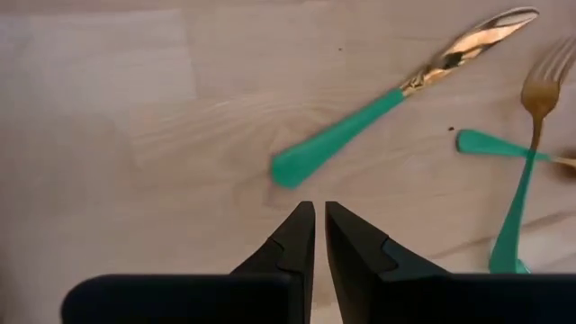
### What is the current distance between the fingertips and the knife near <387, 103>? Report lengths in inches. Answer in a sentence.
The Euclidean distance from the gripper fingertips to the knife near <387, 103> is 4.5 in.

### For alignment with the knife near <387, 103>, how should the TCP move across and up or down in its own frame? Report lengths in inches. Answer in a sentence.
Move the gripper 2.1 in to the right and 1.1 in up.

